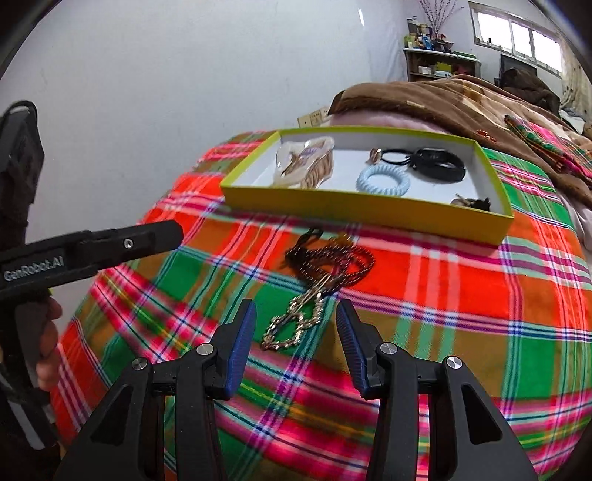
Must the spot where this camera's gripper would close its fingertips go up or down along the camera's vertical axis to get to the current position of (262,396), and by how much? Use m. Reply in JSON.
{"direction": "down", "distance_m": 0.051}

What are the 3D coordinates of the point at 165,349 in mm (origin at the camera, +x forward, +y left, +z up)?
(145, 101, -79)

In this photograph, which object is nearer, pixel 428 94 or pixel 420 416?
pixel 420 416

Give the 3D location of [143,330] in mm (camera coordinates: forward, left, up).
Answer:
(160, 134, -73)

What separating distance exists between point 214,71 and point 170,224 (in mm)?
943

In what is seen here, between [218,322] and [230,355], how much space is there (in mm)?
87

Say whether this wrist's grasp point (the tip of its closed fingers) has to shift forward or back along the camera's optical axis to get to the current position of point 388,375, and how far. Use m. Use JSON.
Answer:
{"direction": "back", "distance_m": 0.064}

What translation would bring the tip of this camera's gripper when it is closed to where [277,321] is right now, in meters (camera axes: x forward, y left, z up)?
(0.016, 0.012, -0.012)

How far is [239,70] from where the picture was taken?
747mm

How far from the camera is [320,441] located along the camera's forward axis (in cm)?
8.8

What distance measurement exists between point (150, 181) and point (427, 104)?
95.6 cm

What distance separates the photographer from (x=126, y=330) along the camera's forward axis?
16.3 centimetres

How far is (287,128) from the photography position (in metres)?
1.076

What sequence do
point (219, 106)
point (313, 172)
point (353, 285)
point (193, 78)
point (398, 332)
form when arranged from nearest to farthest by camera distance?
1. point (398, 332)
2. point (353, 285)
3. point (313, 172)
4. point (193, 78)
5. point (219, 106)

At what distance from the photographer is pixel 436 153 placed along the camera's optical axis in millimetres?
215

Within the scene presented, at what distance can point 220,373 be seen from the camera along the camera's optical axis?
0.226 feet

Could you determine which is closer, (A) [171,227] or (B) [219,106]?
(A) [171,227]

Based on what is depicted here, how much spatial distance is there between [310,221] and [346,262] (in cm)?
5.8

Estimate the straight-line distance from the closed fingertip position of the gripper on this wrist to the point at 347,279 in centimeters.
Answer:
4.5

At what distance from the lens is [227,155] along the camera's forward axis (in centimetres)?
36.5

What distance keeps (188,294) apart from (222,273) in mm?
36

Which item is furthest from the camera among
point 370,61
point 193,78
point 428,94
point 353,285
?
point 370,61

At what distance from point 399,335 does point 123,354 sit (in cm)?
22.1

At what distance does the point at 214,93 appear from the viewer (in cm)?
74.5

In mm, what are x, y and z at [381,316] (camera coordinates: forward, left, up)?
(130, -54, -42)

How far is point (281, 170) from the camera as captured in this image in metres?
0.212

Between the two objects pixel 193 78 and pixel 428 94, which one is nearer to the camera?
pixel 428 94
